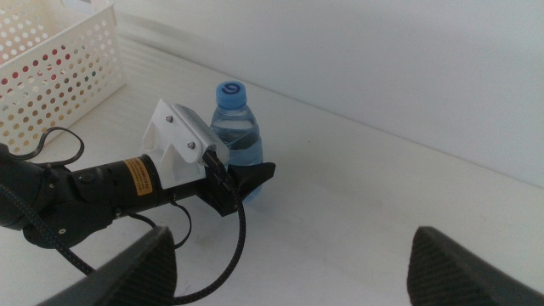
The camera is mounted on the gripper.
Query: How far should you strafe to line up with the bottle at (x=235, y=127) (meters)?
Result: 0.047 meters left
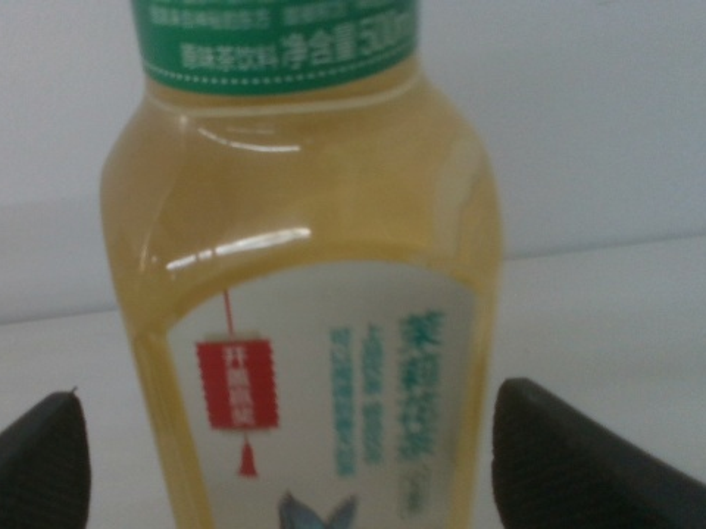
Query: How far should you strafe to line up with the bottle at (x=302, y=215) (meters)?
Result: 0.012 meters right
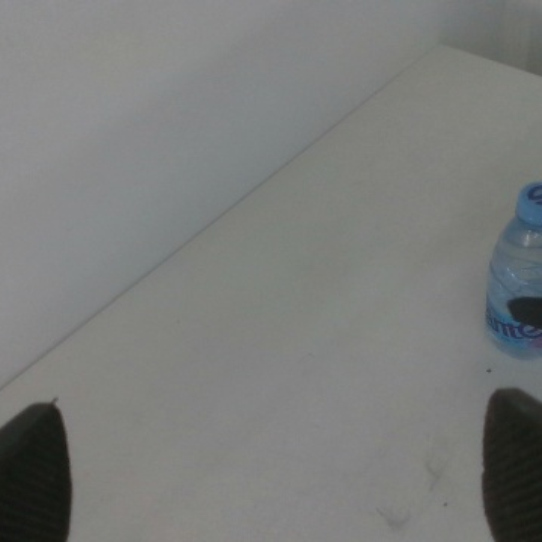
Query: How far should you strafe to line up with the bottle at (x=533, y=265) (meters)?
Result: 0.194 meters right
